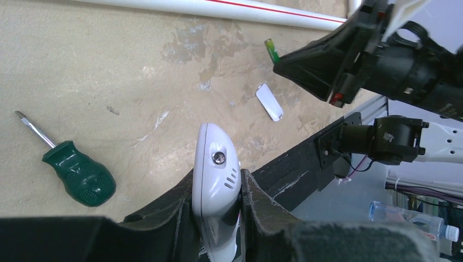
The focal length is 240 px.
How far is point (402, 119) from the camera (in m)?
0.409
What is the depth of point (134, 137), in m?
0.241
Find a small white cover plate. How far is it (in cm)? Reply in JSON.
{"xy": [268, 101], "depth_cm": 36.5}
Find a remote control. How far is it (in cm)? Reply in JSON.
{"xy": [215, 170], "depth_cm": 9.3}
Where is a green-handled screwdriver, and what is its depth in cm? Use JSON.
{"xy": [76, 174], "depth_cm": 18.6}
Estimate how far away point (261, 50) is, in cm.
35.1
